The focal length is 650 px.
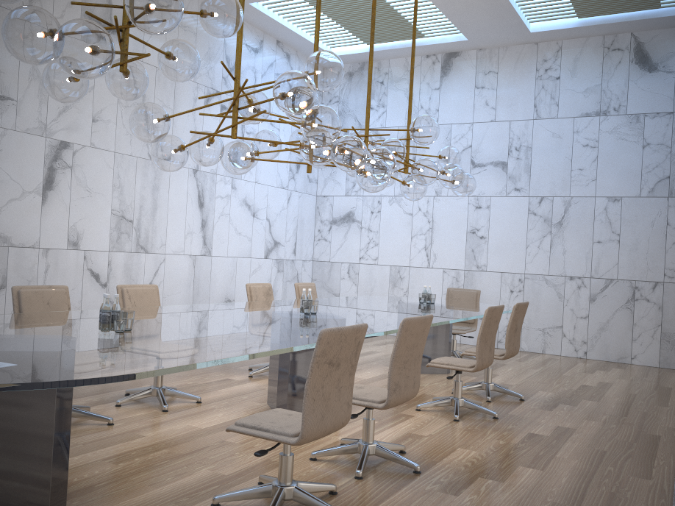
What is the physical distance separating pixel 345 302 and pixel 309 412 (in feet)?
13.9

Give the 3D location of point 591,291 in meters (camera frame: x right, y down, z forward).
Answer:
(3.91, 0.59, 10.11)

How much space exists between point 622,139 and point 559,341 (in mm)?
3240

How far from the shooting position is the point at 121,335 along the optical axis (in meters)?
3.62

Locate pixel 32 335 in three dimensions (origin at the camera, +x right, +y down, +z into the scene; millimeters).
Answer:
(-1610, 433, 3413)

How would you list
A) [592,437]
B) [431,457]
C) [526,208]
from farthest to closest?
1. [526,208]
2. [592,437]
3. [431,457]

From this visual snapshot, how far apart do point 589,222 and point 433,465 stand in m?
6.95

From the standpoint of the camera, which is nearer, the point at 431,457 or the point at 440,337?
the point at 431,457

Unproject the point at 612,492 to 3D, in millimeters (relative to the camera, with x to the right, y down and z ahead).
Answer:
(1677, 1462, 4010)

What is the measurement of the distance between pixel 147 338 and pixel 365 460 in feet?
5.20

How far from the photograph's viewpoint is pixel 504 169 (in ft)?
35.5

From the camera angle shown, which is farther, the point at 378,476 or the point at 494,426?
the point at 494,426

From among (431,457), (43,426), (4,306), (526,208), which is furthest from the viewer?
(526,208)

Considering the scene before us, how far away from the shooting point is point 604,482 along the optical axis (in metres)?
4.20

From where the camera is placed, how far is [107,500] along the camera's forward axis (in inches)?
133

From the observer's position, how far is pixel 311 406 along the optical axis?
3.14m

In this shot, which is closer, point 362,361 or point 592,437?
point 592,437

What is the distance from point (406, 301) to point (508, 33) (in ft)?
15.9

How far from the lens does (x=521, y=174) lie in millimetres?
10686

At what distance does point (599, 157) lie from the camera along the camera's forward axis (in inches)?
399

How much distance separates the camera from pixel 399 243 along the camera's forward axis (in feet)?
38.3

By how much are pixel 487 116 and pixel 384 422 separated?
703 cm

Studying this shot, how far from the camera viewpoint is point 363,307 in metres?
6.74
